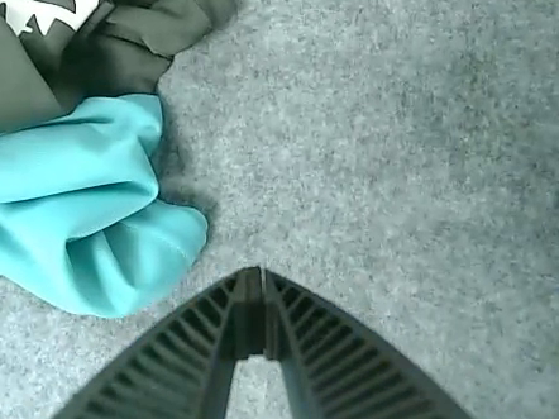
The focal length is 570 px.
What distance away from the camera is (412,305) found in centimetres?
27.5

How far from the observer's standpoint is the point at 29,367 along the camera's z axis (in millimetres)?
298

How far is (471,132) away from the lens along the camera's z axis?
0.888 feet

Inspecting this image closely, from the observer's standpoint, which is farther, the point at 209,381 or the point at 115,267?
the point at 115,267

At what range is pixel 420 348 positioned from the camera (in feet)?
0.901

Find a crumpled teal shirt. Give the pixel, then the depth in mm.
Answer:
(46,204), 249 mm

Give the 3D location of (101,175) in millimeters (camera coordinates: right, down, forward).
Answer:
(-77, -15, 251)

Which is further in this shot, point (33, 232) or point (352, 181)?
point (352, 181)

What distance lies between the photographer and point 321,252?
11.02 inches

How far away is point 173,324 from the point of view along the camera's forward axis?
110mm

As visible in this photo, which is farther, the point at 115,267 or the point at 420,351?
the point at 420,351

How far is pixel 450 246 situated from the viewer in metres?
0.273

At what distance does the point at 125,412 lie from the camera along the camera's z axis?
0.291 feet

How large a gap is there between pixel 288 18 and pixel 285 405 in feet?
0.621

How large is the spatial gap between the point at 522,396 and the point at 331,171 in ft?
0.455

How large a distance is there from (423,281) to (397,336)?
0.029m

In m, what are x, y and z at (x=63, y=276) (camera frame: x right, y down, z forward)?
(-0.087, 0.027, 0.236)

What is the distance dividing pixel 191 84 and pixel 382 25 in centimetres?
9.9
